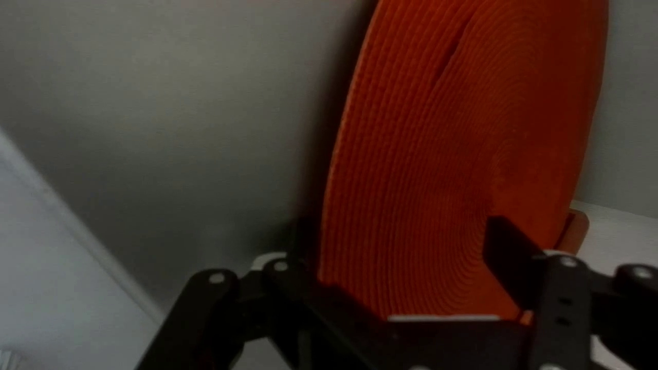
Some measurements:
Operator: Distance from camera: which is greater, the spot at pixel [597, 332] or the spot at pixel [19, 48]?
A) the spot at pixel [597, 332]
B) the spot at pixel [19, 48]
Robot: A) the spot at pixel [597, 332]
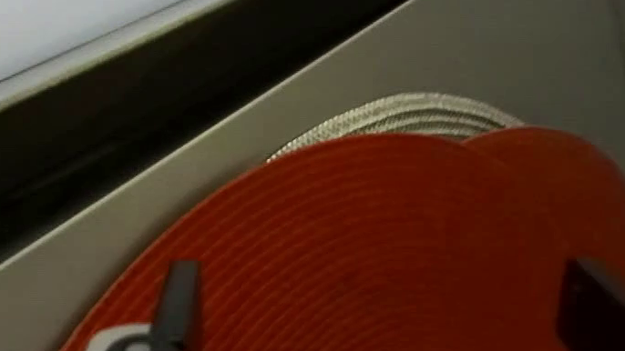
Operator: Distance from camera: which is greater, the silvery mat at pixel [414, 115] or the spot at pixel [236, 340]?
A) the silvery mat at pixel [414, 115]
B) the spot at pixel [236, 340]
Robot: A) the silvery mat at pixel [414, 115]
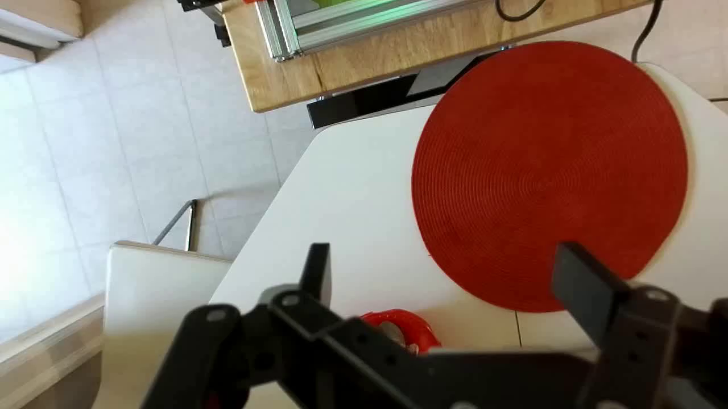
Operator: Distance from camera: which is greater, the white table at pixel [369, 182] or the pale chair at pixel [164, 279]?
A) the pale chair
B) the white table
Robot: A) the pale chair
